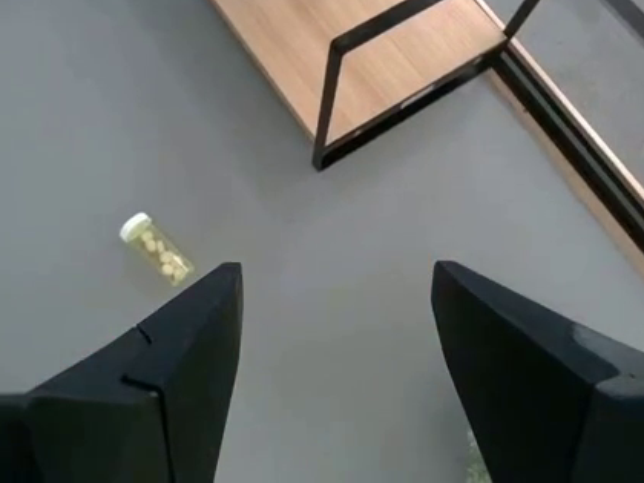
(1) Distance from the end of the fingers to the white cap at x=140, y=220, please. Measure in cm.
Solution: 32.0 cm
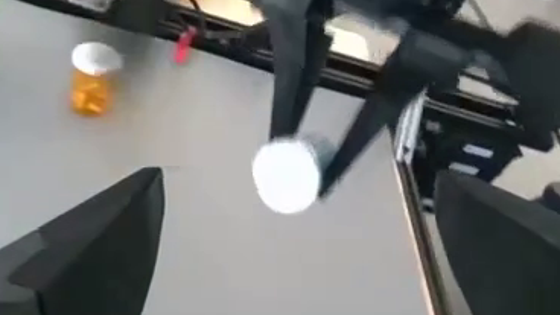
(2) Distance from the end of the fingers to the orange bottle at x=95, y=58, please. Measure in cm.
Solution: 41.4 cm
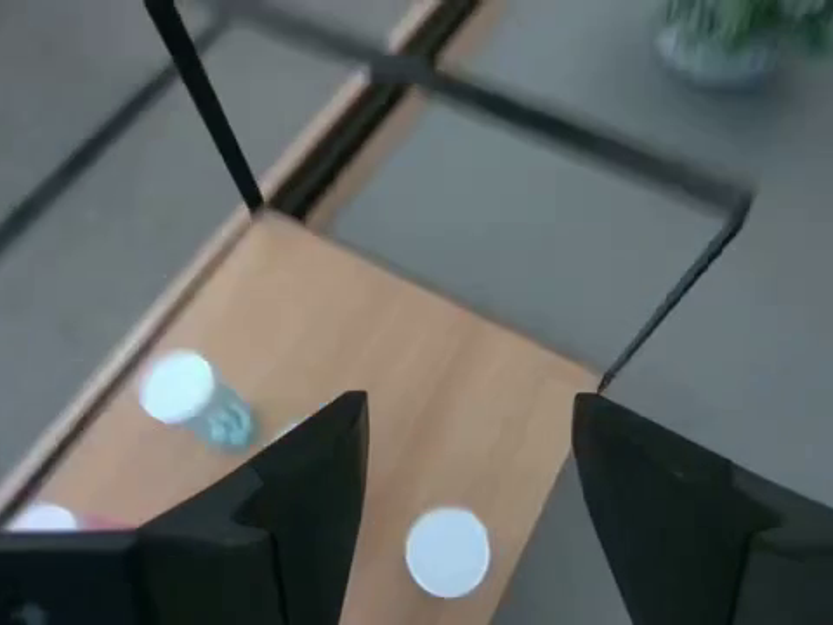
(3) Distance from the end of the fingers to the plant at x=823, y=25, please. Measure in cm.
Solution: 32.6 cm
